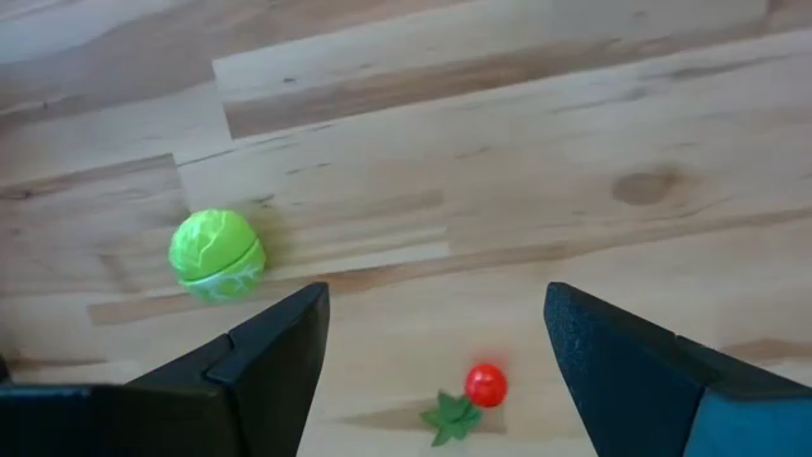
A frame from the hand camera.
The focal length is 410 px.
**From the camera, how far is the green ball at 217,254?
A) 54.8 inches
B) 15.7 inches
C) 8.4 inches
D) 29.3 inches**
C

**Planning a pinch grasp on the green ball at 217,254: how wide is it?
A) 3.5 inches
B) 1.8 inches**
B

